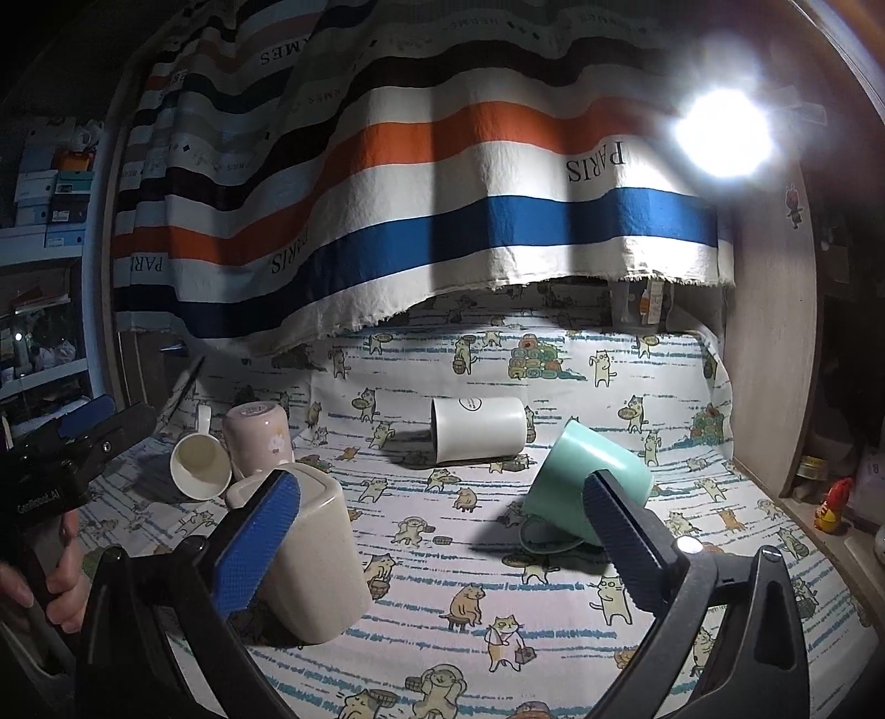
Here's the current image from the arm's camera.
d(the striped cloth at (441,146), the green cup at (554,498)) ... 43.1 cm
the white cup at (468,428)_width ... 7.3 cm
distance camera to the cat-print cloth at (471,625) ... 17.7 cm
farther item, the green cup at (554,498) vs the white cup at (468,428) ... The white cup
